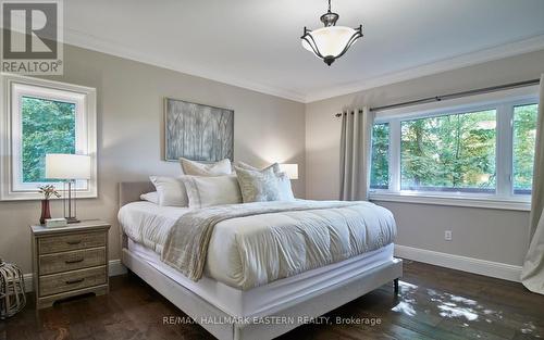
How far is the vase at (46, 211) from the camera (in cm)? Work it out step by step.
Opposite edges: (46, 198), (43, 224)
Real size ≈ 22.8 cm
Apparent size = √((46 - 43)² + (224 - 198)²) = 26 px
Focal length ≈ 300 px
Distance = focal length · real size / apparent size = 300 · 22.8 / 26 = 263.1 cm
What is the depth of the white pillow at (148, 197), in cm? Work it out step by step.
Opposite edges: (140, 195), (159, 200)
Real size ≈ 20.7 cm
Apparent size = √((159 - 140)² + (200 - 195)²) = 20 px
Distance = focal length · real size / apparent size = 300 · 20.7 / 20 = 310.5 cm
